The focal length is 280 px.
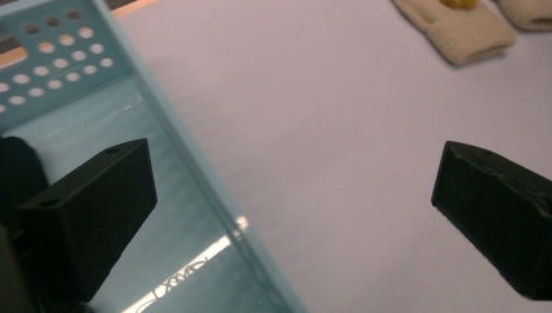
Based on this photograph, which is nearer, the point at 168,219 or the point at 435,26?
the point at 168,219

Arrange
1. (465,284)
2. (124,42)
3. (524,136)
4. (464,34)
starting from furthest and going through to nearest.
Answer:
(464,34)
(524,136)
(465,284)
(124,42)

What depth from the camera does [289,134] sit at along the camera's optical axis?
0.819ft

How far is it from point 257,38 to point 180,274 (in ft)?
0.782

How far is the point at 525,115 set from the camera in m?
0.269

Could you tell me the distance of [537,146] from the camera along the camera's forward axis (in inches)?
10.02

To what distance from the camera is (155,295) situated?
0.186 metres

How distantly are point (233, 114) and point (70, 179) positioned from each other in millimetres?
200

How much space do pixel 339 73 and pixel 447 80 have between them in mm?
110

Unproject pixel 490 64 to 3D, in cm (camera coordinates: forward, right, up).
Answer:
(29.5, 22.5, 9.7)

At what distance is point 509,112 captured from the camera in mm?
269

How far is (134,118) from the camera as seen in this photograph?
0.248 m

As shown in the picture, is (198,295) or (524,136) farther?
(524,136)

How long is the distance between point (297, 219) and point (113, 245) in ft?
0.535

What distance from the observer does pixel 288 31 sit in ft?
1.013

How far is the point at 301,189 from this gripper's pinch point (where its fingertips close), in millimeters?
119

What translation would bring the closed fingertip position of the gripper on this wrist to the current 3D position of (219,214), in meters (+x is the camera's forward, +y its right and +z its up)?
(0.097, -0.052, -0.041)

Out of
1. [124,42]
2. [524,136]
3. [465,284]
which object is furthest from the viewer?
[524,136]

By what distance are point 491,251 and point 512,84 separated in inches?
12.01

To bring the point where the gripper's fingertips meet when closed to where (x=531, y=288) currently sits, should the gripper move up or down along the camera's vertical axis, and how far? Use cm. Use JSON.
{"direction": "down", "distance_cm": 2.4}

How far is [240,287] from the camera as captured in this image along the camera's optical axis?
7.54 inches

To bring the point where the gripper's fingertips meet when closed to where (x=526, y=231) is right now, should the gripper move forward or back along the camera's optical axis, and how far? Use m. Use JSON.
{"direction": "back", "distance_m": 0.055}

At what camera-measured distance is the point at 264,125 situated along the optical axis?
0.831 ft

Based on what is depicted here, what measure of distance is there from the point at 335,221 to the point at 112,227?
0.177 meters

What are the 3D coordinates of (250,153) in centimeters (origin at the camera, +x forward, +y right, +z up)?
(24.0, -2.2, 0.3)

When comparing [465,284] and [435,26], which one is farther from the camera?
[435,26]

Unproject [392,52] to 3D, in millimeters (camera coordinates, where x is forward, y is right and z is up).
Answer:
(299, 124, 110)
